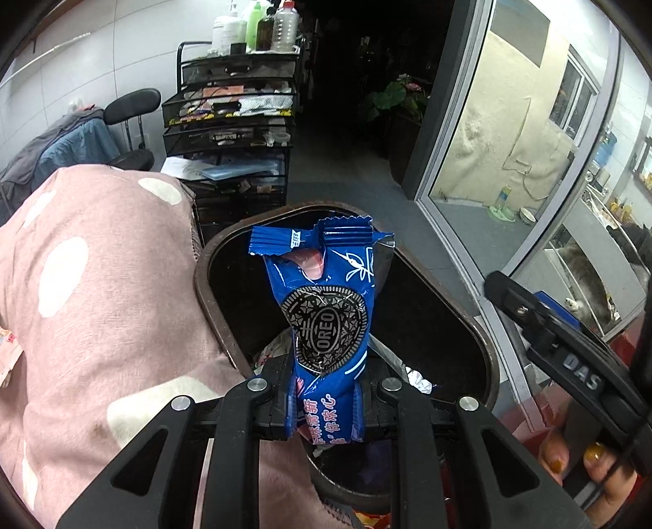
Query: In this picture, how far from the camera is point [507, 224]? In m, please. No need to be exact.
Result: 1.6 m
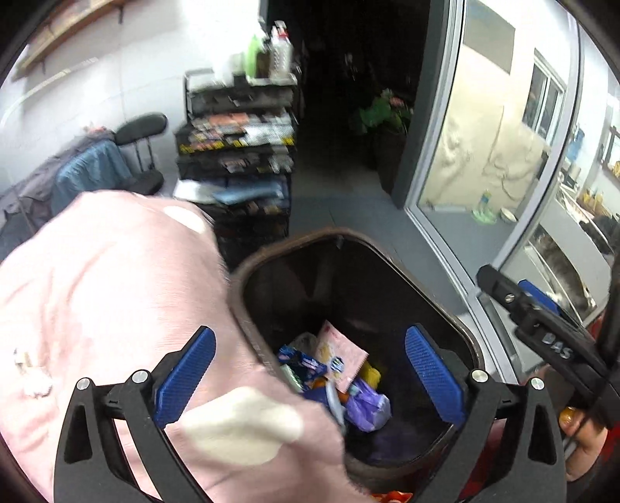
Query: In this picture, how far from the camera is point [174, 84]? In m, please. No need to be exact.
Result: 0.8 m
